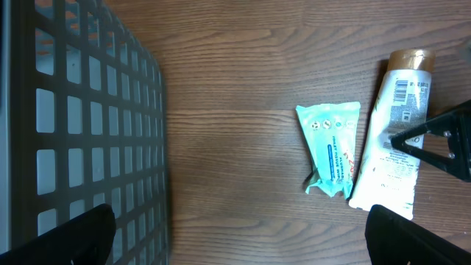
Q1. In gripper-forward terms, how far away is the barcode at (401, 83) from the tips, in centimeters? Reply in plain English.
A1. The along-axis distance from the fingertips to the barcode at (401, 83) works out to 21.9 cm.

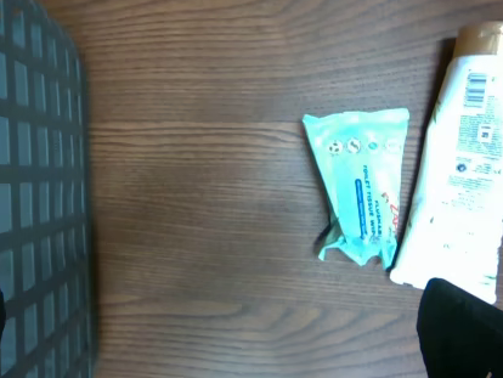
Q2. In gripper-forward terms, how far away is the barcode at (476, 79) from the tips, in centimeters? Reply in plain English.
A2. The along-axis distance from the fingertips to the barcode at (476, 79) works out to 21.9 cm.

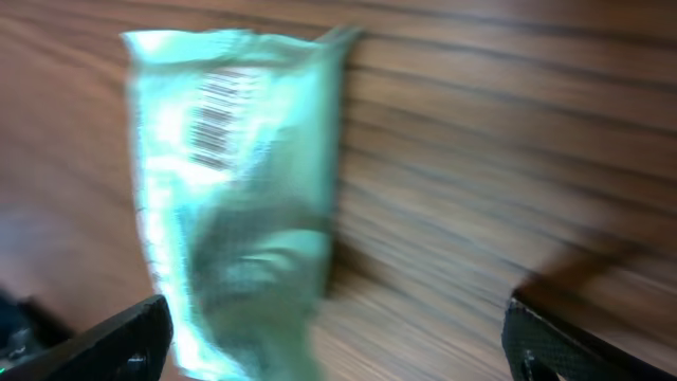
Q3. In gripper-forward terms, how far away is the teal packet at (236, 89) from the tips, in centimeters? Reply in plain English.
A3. The along-axis distance from the fingertips to the teal packet at (236, 89) works out to 1.7 cm.

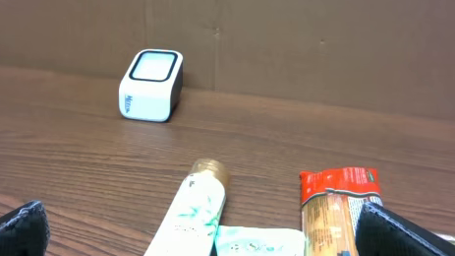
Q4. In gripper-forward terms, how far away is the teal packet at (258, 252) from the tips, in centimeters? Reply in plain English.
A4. The along-axis distance from the fingertips to the teal packet at (258, 252) works out to 12.1 cm.

